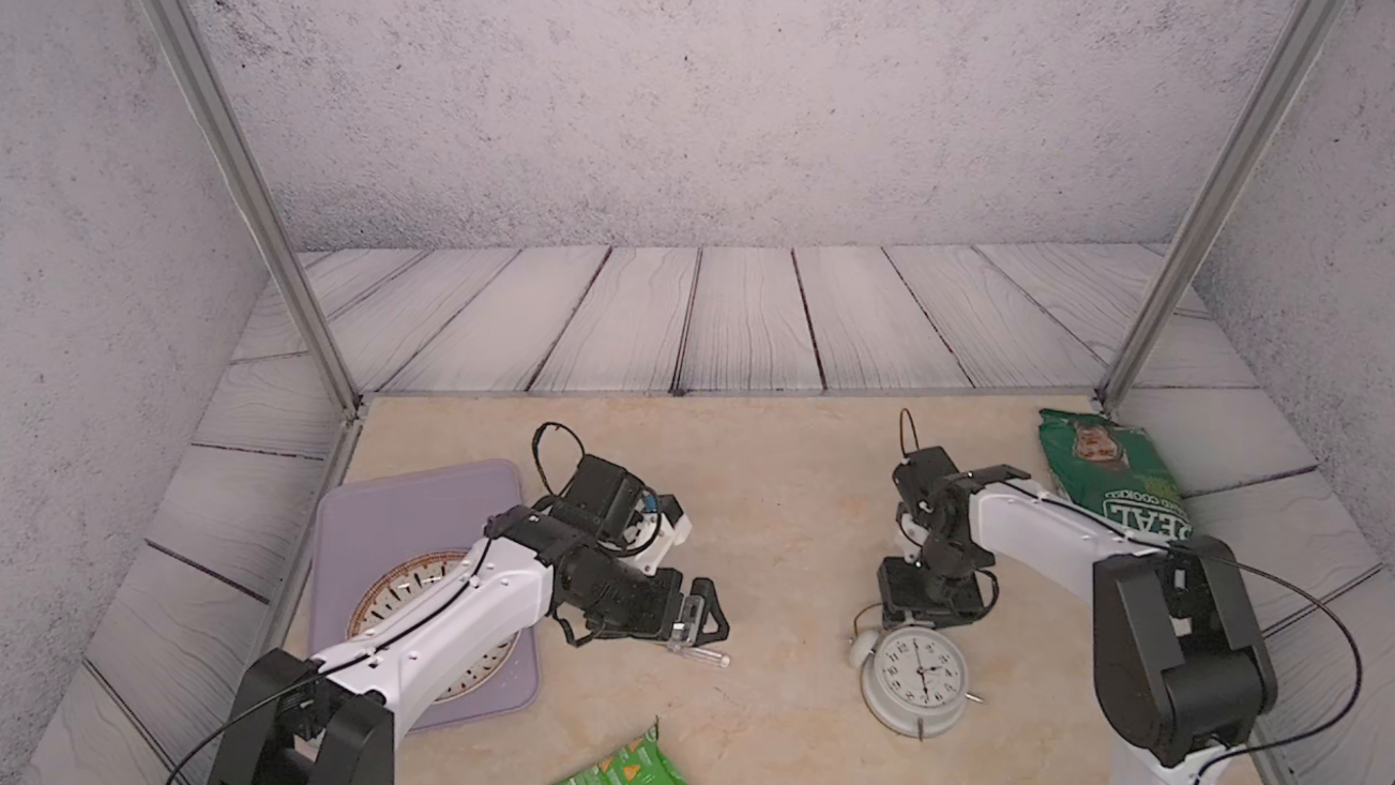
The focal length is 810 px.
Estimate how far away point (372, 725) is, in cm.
44.0
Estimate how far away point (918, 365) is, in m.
1.23
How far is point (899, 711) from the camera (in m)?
0.88
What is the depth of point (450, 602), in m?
0.54
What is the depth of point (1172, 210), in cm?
103.9
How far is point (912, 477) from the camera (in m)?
0.85
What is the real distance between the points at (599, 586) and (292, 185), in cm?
68.0
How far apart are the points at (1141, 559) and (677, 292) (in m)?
0.73
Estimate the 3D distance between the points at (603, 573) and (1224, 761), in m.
0.48
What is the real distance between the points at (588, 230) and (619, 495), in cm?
48.4
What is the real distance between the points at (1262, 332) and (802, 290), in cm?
55.4
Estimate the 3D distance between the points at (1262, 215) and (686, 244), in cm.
68.9
